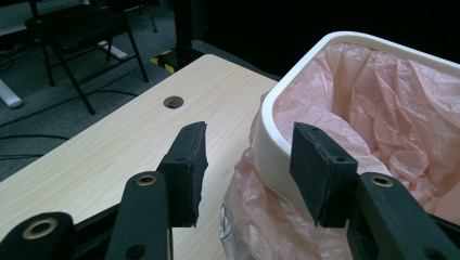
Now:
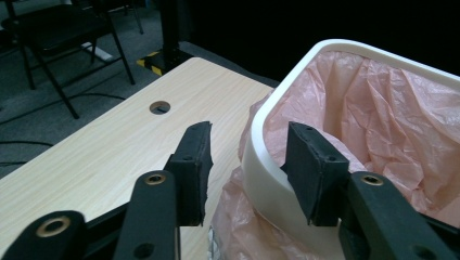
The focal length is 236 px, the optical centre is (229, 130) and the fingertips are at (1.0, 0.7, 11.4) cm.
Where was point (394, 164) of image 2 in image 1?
[400, 152]
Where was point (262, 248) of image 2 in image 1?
[269, 220]
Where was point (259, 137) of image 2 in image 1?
[269, 117]
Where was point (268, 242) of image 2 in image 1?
[276, 214]
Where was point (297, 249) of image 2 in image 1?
[302, 219]
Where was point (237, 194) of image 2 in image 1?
[247, 172]
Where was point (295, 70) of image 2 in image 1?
[304, 60]
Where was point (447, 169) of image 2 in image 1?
[452, 156]
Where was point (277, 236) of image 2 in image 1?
[284, 207]
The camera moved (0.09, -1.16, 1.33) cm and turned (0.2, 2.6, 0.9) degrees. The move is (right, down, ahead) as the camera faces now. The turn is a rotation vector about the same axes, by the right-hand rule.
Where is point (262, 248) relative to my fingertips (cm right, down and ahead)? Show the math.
Same point in image 1: (269, 220)
Lens distortion: small
Corrected for the turn = (269, 220) rotated by (-0.2, -2.6, -0.9) degrees = (260, 220)
Shift in y = 220 - 248 = -28 px
Pixels from centre = 220 - 130 = 90 px
Depth = (focal length * move down - pixels from centre * move ahead) / shift = (236 * (-1.16) - 90 * 1.33) / (-28) = (-273.76 - 119.7) / (-28) = -393.46 / (-28) = 14.1 cm
Right of the camera = (x - centre x) * depth / focal length = (262 - 229) * 14.1 / 236 = 2.0 cm
Down from the camera = (y - centre y) * depth / focal length = (248 - 130) * 14.1 / 236 = 7.0 cm
From the fingertips = (right, down, depth) - fingertips = (2.0, 7.0, 14.1) - (1.0, 0.7, 11.4) = (1.0, 6.3, 2.7) cm
Between the fingers? no
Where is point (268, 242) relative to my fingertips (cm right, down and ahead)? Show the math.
Same point in image 1: (276, 214)
Lens distortion: small
Corrected for the turn = (276, 214) rotated by (-0.2, -2.6, -0.9) degrees = (266, 214)
Shift in y = 214 - 242 = -28 px
Pixels from centre = 214 - 130 = 84 px
Depth = (focal length * move down - pixels from centre * move ahead) / shift = (236 * (-1.16) - 84 * 1.33) / (-28) = (-273.76 - 111.72) / (-28) = -385.48 / (-28) = 13.8 cm
Right of the camera = (x - centre x) * depth / focal length = (268 - 229) * 13.8 / 236 = 2.3 cm
Down from the camera = (y - centre y) * depth / focal length = (242 - 130) * 13.8 / 236 = 6.5 cm
From the fingertips = (right, down, depth) - fingertips = (2.3, 6.5, 13.8) - (1.0, 0.7, 11.4) = (1.3, 5.8, 2.4) cm
Between the fingers? no
